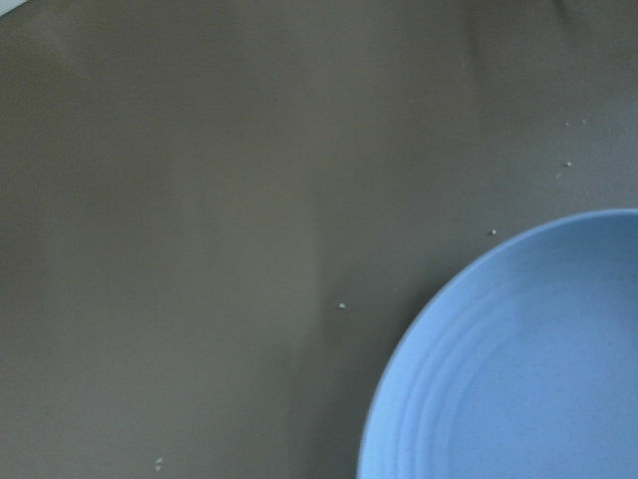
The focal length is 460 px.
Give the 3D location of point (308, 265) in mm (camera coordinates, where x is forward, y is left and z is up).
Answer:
(218, 5, -11)

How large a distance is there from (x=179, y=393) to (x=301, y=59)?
16.6 cm

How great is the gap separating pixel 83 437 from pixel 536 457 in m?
0.210

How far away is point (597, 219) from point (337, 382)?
0.442ft

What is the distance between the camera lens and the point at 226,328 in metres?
0.216

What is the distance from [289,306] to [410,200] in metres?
0.076

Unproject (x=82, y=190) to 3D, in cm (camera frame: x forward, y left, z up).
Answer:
(21.4, 11.0, 2.4)

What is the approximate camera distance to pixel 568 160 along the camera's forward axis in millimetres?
224

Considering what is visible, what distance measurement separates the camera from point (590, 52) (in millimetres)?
226

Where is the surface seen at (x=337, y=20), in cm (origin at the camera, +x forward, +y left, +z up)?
(22.1, -0.9, 10.6)

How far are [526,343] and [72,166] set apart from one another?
0.227 metres

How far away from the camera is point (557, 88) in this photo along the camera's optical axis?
8.84 inches

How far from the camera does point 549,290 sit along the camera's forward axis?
21.6 cm

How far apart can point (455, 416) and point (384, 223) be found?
0.096 m

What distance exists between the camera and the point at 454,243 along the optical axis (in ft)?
0.725

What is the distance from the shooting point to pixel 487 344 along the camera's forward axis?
216 mm

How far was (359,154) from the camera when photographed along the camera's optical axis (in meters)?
0.220

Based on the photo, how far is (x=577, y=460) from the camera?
0.711 ft
